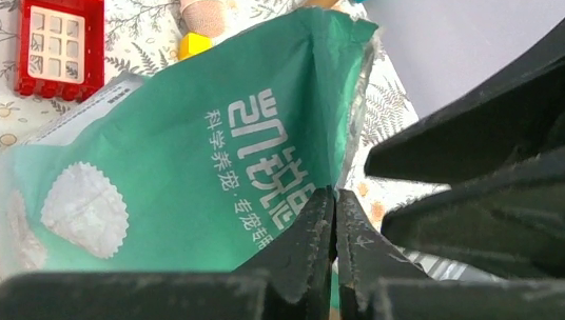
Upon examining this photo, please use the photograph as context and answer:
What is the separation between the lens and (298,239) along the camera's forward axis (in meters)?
0.10

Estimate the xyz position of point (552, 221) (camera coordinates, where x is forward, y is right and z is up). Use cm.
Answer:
(12.7, 8.1, -1.9)

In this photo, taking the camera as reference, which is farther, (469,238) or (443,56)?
(443,56)

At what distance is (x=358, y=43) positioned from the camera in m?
0.13

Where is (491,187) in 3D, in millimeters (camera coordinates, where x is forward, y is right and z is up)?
(123, 60, -8)

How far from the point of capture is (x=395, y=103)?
0.72 meters

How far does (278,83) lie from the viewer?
138mm

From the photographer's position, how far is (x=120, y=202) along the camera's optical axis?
180 millimetres

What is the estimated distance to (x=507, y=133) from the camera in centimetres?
15.3

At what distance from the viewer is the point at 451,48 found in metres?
0.70

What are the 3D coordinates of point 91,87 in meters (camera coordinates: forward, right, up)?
(0.436, -0.172, 0.067)

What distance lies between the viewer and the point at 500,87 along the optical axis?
144mm

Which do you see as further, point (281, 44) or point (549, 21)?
point (549, 21)

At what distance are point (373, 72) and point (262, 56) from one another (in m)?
0.60

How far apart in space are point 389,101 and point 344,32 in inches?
23.87

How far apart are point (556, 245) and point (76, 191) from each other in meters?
0.18

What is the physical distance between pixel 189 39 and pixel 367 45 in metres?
0.40

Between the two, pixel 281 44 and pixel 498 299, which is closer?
pixel 498 299

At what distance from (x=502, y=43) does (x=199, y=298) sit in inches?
28.47

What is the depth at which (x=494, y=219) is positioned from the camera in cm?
12.9

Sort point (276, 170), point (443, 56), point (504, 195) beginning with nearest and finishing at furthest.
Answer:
point (504, 195) → point (276, 170) → point (443, 56)

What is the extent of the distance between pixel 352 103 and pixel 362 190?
19.88 inches

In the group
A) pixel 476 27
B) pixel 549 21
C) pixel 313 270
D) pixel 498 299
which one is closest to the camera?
pixel 498 299
